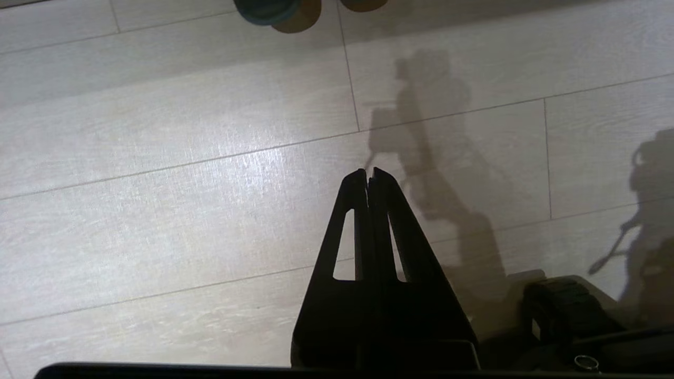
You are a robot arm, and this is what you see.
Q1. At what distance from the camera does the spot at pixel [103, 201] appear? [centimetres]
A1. 53.4

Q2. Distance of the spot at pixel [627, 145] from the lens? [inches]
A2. 21.5

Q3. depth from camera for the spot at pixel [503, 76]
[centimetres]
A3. 52.0

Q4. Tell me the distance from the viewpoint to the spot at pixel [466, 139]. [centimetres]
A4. 53.7

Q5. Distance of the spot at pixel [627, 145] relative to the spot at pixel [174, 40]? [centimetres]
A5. 72.1

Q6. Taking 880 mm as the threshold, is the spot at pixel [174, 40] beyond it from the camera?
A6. no

